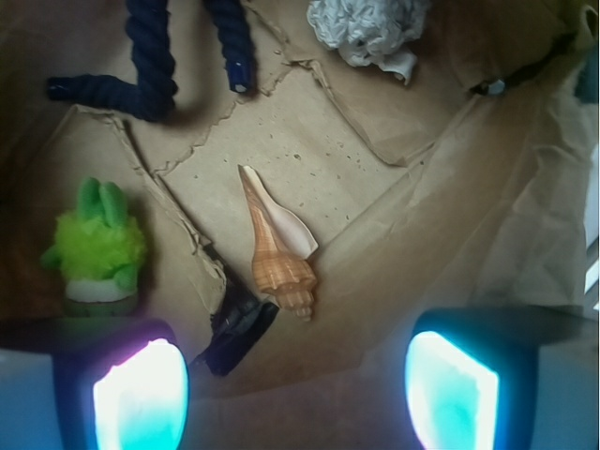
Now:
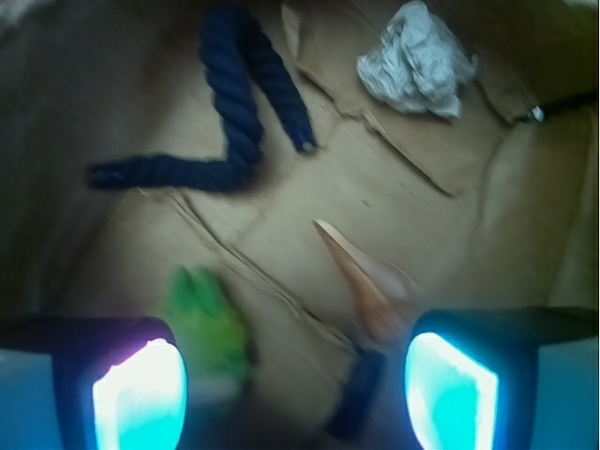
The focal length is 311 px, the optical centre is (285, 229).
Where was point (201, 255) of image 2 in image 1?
[128, 177]
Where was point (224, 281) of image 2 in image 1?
[143, 205]
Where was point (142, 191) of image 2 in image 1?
[85, 109]
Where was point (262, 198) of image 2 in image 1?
[196, 134]
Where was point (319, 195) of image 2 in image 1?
[251, 141]
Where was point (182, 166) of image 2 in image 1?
[121, 89]
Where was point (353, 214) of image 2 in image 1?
[281, 166]
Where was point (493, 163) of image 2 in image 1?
[444, 138]
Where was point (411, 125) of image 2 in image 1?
[359, 82]
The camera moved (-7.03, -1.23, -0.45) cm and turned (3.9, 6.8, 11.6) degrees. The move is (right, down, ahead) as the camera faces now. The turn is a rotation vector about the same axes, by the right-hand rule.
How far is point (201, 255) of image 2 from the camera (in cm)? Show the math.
In image 1: (128, 177)
Lens distortion: small
Corrected for the turn = (128, 177) rotated by (-3.9, -6.8, -11.6) degrees = (74, 234)
Parallax in x = 74 - 201 = -127 px
Pixels from centre = 74 - 285 = -211 px
Depth = (focal length × move right - pixels from centre × move ahead) / parallax = (311 × (-7.03) - (-211) × (-0.45)) / (-127) = (-2186.33 - 94.95) / (-127) = -2281.28 / (-127) = 18.0 cm
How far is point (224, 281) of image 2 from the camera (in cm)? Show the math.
In image 1: (143, 205)
Lens distortion: small
Corrected for the turn = (143, 205) rotated by (-3.9, -6.8, -11.6) degrees = (96, 260)
Parallax in x = 96 - 224 = -128 px
Pixels from centre = 96 - 285 = -189 px
Depth = (focal length × move right - pixels from centre × move ahead) / parallax = (311 × (-7.03) - (-189) × (-0.45)) / (-128) = (-2186.33 - 85.05) / (-128) = -2271.38 / (-128) = 17.7 cm
